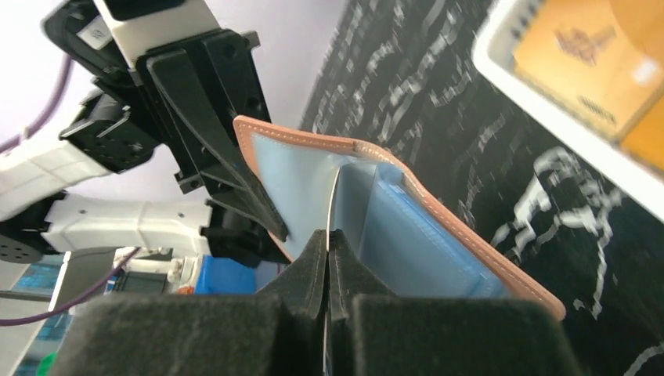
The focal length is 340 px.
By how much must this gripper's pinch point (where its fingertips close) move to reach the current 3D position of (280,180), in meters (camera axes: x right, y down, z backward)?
(-0.025, -0.025, -0.028)

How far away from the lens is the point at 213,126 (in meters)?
0.196

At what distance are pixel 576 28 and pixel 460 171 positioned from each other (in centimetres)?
11.7

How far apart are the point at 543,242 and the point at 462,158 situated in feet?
0.308

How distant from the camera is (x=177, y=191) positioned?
0.767 m

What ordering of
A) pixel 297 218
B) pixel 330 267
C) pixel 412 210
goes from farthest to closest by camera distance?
pixel 297 218 → pixel 412 210 → pixel 330 267

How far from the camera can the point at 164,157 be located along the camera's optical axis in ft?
2.363

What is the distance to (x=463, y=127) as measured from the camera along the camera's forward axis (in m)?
0.273

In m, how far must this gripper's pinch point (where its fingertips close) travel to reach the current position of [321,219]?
0.020

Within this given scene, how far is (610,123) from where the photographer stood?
0.152 meters

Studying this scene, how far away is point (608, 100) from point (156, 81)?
0.742 ft

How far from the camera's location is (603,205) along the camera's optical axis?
6.59 inches

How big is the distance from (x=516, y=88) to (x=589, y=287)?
108 millimetres

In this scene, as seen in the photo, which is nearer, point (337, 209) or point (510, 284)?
point (510, 284)

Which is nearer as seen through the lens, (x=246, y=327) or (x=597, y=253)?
(x=246, y=327)

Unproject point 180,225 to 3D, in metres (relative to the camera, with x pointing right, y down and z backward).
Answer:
(-0.198, 0.044, -0.440)

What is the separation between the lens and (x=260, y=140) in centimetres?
17.1

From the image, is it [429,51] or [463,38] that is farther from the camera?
[429,51]

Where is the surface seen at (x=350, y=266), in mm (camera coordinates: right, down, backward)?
(5, 22, -98)

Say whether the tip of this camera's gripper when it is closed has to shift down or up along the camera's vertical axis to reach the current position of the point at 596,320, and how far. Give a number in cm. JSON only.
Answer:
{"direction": "down", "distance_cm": 4.2}

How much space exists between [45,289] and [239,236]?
10.776 ft

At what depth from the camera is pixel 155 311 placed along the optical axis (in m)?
0.032

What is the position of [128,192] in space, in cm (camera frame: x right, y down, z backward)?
(-44.9, 0.2, -74.0)

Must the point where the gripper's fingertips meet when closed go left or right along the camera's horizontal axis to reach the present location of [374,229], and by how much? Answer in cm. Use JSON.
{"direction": "right", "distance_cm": 2.0}

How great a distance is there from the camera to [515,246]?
20.6 cm

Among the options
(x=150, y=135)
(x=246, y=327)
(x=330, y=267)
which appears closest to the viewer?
(x=246, y=327)

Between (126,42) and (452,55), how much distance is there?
0.258 metres
